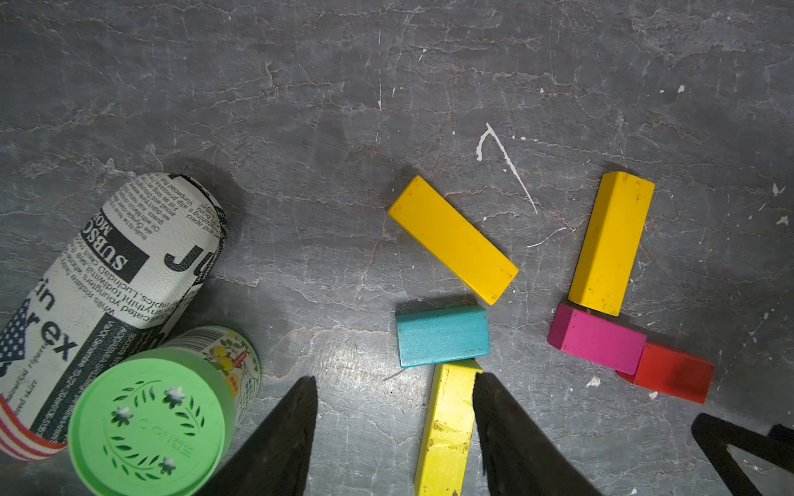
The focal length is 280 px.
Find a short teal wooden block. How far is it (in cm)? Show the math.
Position in the image: (443, 335)
Edge pixels: (398, 342), (488, 329)
Apparent span = √((488 − 398)² + (342 − 329)²) = 91 px
Actual span ≈ 6.1 cm
Depth = focal length × actual span / apparent span = 280 × 6.1 / 91 = 18.8 cm
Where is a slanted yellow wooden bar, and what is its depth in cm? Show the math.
Position in the image: (453, 238)
Edge pixels: (402, 193), (506, 288)
Apparent span = √((506 − 402)² + (288 − 193)²) = 141 px
Actual span ≈ 9.1 cm
Depth = focal length × actual span / apparent span = 280 × 9.1 / 141 = 18.1 cm
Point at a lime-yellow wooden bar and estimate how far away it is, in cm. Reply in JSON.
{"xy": [447, 428], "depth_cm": 18.6}
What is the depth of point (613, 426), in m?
0.210
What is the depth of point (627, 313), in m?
0.210
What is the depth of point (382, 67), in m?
0.188
